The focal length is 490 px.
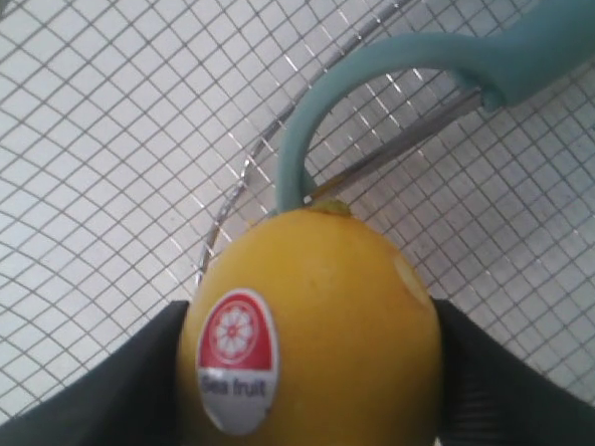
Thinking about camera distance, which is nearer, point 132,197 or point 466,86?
point 466,86

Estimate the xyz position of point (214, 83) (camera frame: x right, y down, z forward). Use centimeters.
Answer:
(-2.6, -4.4, 15.7)

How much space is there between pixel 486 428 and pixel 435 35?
0.303 feet

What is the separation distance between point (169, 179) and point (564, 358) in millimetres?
125

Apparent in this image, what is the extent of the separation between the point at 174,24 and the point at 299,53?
0.043 metres

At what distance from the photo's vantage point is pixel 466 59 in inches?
4.82

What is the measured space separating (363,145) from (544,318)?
0.069 m

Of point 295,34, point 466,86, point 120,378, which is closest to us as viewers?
point 120,378

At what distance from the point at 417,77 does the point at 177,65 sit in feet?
0.251

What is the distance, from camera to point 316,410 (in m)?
0.082

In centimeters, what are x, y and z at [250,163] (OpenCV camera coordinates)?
(-1.5, -1.9, 15.6)

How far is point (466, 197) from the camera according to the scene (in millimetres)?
138

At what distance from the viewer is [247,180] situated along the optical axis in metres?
0.156

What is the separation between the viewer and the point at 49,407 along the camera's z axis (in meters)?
0.075

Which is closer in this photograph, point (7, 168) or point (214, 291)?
point (214, 291)

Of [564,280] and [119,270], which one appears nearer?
[564,280]

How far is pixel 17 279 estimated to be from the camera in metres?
0.169

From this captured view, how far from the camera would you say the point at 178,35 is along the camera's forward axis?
16.0cm

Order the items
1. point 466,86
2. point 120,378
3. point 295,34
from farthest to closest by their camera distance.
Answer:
1. point 295,34
2. point 466,86
3. point 120,378

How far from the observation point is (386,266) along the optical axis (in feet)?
0.307

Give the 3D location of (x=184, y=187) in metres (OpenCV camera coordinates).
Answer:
(-0.035, -0.011, 0.154)

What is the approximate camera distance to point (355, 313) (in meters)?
0.086

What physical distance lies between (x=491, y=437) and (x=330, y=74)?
88 millimetres
